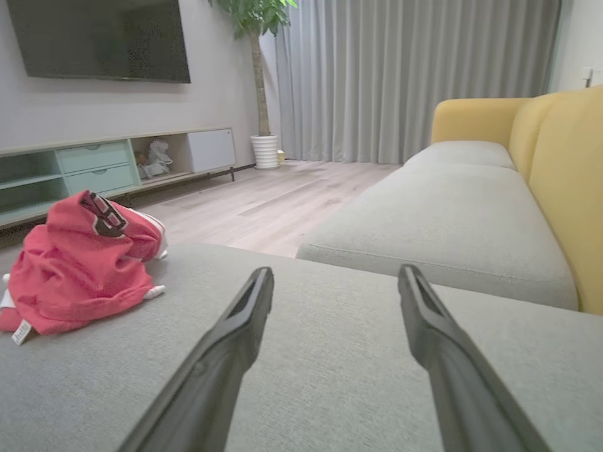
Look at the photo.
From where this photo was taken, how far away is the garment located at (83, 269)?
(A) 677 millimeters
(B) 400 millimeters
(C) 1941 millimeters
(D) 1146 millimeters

(B)

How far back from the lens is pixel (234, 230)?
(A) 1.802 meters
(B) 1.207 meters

(A)

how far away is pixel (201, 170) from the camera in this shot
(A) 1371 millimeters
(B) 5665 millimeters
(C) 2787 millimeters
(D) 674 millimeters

(C)

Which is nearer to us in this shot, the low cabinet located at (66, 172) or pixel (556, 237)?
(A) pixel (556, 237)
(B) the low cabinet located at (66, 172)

(A)

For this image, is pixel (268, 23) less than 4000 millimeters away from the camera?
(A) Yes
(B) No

(A)

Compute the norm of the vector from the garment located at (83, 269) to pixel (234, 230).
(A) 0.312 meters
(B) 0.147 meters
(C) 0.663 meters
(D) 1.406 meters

(D)

